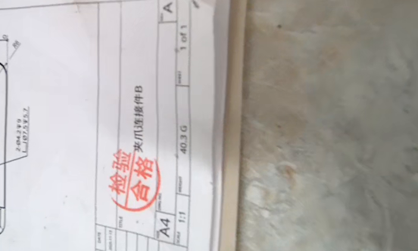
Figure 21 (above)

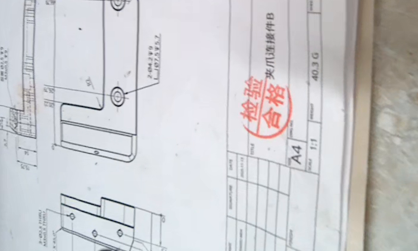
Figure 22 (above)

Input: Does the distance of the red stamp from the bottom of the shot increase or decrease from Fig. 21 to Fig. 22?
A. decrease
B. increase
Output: B
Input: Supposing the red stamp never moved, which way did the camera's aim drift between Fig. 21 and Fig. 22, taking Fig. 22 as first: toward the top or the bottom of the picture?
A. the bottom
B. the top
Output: B
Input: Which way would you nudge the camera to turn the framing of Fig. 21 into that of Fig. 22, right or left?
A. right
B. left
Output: B
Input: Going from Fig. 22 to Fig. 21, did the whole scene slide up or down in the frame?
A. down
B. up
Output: A
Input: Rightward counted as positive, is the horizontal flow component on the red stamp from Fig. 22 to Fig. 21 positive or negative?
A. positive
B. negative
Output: B
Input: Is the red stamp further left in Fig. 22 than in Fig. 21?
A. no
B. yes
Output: A
